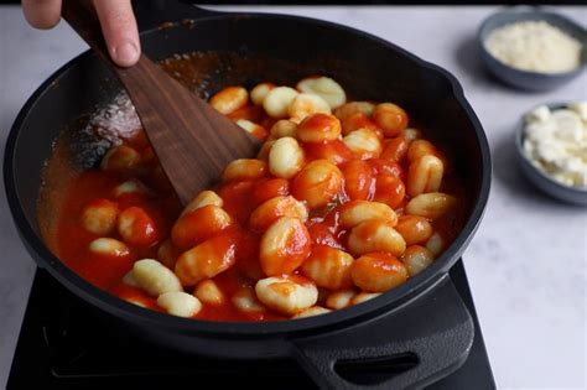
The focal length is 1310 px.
Q1. Give me the depth of the frying pan rim.
[A] 0.682 meters
[B] 0.352 meters
A1. A

Q2. Find which of the white gnocchi seen at column 286, row 294 and the grated cheese seen at column 535, row 47 lies farther from the camera.
[A] the grated cheese
[B] the white gnocchi
A2. A

Q3. Would the gnocchi in tomato sauce seen at column 269, row 211 be more than 2 meters from the camera in this shot?
[A] No
[B] Yes
A3. A

Q4. Could you estimate how far the surface at column 333, row 190 is from the camera?
[A] 1.841 meters
[B] 0.800 meters
[C] 1.214 meters
[D] 2.792 meters
A4. B

Q5. Find the distance between the surface at column 342, row 213 and the camera.
[A] 0.799 meters
[B] 0.411 meters
[C] 1.554 meters
A5. A

Q6. Depth estimate for the surface at column 164, row 48, please.
[A] 1.527 meters
[B] 0.910 meters
A6. B

